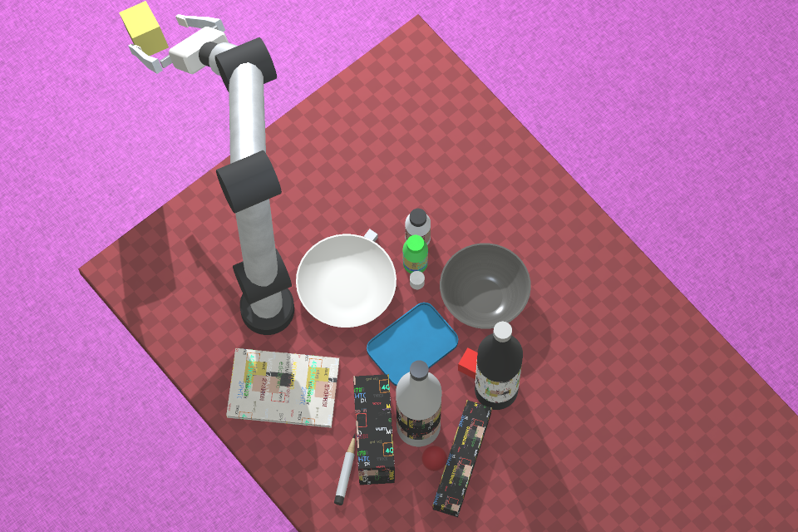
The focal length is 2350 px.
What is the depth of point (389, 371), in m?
4.11
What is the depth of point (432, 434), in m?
4.02
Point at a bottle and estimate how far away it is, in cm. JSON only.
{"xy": [418, 225], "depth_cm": 411.1}
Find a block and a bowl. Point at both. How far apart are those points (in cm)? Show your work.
Block: at (144, 28), depth ≈ 401.3 cm
Bowl: at (346, 280), depth ≈ 416.9 cm
Difference in the image plane ≈ 55.0 cm
Depth difference = 416.9 - 401.3 = 15.6 cm
Total distance = √(difference in the image plane² + depth difference²) = √(55.0² + 15.6²) = 57.2 cm
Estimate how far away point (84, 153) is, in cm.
500.3
